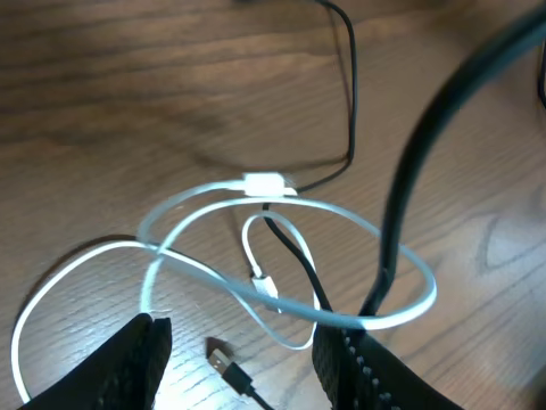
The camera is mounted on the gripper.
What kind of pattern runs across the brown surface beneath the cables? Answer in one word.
Woodgrain
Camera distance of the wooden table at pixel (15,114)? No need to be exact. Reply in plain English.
I'd estimate 7 inches.
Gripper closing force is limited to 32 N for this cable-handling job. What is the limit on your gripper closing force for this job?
32 N
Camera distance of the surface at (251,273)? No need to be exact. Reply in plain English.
Maybe 9 inches.
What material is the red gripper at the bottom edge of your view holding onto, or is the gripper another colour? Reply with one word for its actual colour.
Black
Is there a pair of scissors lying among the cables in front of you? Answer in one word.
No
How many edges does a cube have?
12 edges
